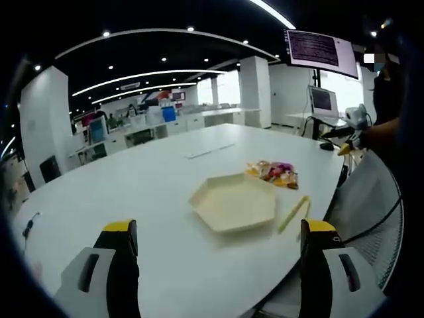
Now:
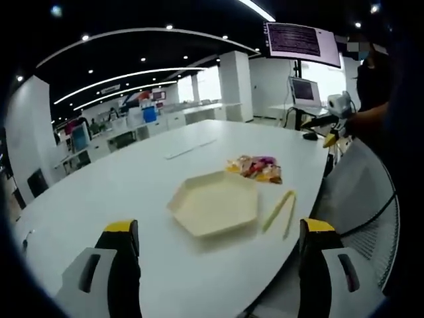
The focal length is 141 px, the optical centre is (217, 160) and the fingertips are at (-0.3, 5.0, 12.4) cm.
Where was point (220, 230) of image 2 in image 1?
[239, 227]
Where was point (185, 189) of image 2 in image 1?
[207, 187]
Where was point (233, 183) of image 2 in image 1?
[253, 186]
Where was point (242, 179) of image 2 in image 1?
[261, 183]
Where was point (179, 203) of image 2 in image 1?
[200, 200]
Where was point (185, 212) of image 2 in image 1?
[206, 208]
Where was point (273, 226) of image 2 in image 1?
[288, 228]
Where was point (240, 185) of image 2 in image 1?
[260, 188]
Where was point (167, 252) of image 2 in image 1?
[185, 245]
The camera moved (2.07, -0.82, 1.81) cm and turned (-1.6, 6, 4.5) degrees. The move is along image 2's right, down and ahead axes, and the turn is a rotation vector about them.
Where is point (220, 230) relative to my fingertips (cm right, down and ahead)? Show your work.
Match in image 1: (239, 227)
Lens distortion: small
With the camera's turn undone = (239, 227) rotated by (1.6, -6, -4.5) degrees = (229, 220)
Disparity in y = 220 − 230 = -10 px
Pixels from centre = 220 − 160 = 60 px
Depth = (focal length × move down − pixels from centre × move ahead) / disparity = (141 × (-0.82) − 60 × 1.81) / (-10) = (-115.62 − 108.6) / (-10) = -224.22 / (-10) = 22.4 cm
Right of the camera ≈ 0.4 cm
Down from the camera ≈ 12.0 cm
Offset = (right, down, depth) − fingertips = (0.4, 12.0, 22.4) − (-0.3, 5.0, 12.4) = (0.7, 7.0, 10.0) cm
Between the fingers? no
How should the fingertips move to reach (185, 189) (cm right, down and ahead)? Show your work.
Match in image 1: (207, 187)
Lens distortion: small
With the camera's turn undone = (207, 187) rotated by (1.6, -6, -4.5) degrees = (194, 185)
Disparity in x = 194 − 185 = 9 px, too small to triangulate
Estimated depth ≈ 36.8 cm
Right of the camera ≈ -8.7 cm
Down from the camera ≈ 7.6 cm
Offset = (right, down, depth) − fingertips = (-8.7, 7.6, 36.8) − (-0.3, 5.0, 12.4) = (-8.4, 2.6, 24.4) cm
Between the fingers? no
